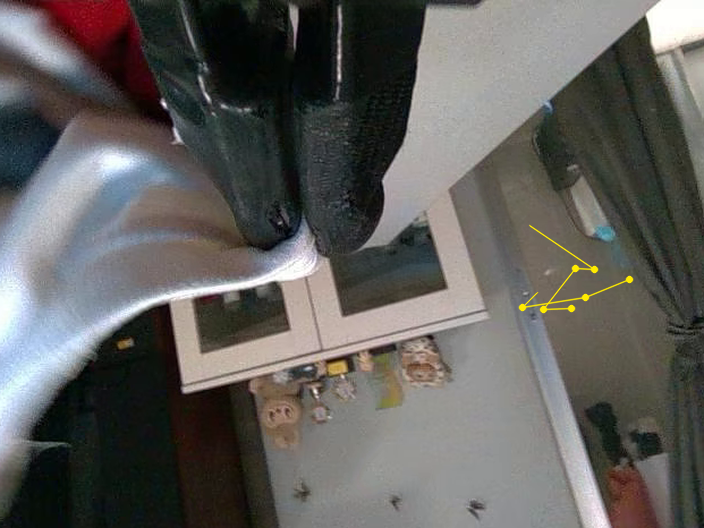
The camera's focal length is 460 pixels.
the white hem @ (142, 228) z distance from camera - 9 centimeters
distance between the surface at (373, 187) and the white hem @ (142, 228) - 5 centimeters
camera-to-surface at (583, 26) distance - 34 centimeters
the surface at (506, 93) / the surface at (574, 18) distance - 9 centimeters
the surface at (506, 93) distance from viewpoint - 42 centimeters
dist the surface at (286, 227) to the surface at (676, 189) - 129 centimeters
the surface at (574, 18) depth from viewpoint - 33 centimeters
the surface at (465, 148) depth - 53 centimeters
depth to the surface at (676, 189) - 109 centimeters
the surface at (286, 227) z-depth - 8 centimeters
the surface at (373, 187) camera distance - 7 centimeters
